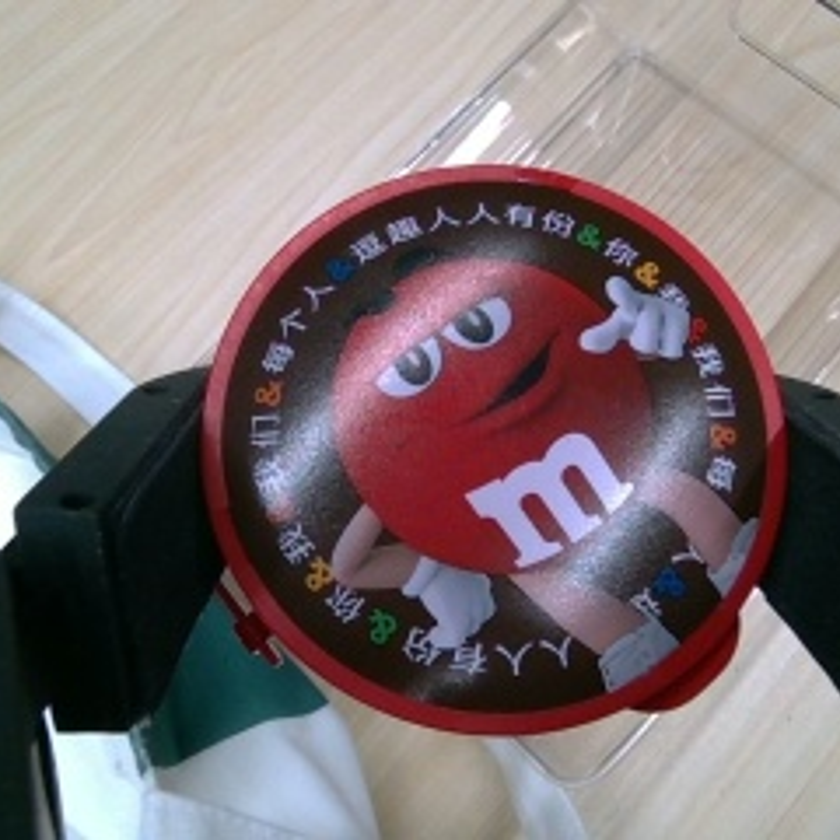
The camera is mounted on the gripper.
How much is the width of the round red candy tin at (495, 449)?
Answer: 5.8 centimetres
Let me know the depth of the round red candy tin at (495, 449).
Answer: 7.3 centimetres
